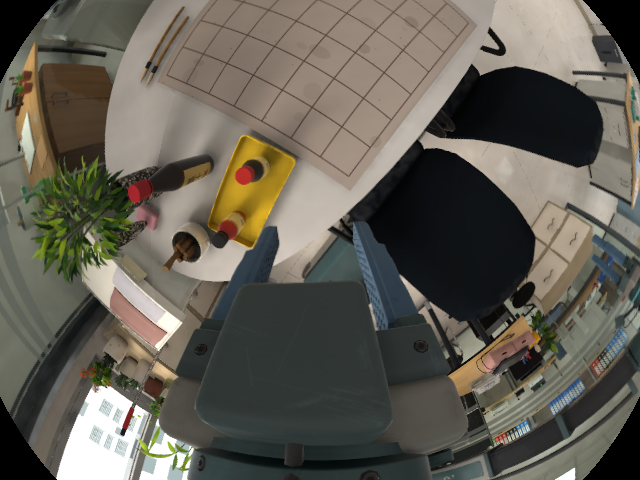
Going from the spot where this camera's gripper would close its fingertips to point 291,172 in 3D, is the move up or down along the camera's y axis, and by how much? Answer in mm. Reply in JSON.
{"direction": "up", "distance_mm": 140}

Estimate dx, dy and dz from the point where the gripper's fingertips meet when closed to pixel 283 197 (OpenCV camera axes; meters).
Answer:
(-0.079, -0.090, 0.302)

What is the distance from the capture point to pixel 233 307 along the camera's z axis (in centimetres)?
4.3

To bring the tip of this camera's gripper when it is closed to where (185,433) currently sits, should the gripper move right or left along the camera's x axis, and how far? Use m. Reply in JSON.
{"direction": "left", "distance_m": 0.029}

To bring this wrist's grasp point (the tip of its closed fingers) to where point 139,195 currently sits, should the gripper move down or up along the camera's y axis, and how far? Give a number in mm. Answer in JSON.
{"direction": "up", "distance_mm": 57}

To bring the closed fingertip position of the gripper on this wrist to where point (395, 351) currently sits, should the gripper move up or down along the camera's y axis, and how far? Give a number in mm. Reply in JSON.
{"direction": "down", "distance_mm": 37}

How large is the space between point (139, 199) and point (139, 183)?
23 millimetres

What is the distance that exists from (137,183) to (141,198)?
0.023 m

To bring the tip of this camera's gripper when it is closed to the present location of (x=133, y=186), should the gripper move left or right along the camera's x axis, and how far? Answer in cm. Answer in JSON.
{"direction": "left", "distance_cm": 25.7}

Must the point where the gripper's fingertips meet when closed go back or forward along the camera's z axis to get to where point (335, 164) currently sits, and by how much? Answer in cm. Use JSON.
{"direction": "forward", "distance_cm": 26.5}

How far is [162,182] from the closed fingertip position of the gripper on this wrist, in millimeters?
278

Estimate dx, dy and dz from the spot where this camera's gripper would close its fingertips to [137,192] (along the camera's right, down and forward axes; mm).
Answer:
(-251, -61, 49)

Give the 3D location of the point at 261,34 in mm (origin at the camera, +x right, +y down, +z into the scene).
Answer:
(-123, -431, 291)

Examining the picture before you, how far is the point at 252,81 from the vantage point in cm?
34.5

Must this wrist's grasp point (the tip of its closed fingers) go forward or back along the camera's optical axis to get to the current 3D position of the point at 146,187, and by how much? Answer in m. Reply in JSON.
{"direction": "forward", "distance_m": 0.064}

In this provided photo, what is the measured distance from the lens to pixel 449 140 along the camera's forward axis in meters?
1.082

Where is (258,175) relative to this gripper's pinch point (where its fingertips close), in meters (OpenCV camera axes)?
(-0.107, -0.110, 0.193)

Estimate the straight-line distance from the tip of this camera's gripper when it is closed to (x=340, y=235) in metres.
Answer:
0.461

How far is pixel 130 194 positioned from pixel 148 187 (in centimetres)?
3.1

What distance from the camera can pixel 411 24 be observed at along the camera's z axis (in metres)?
0.270
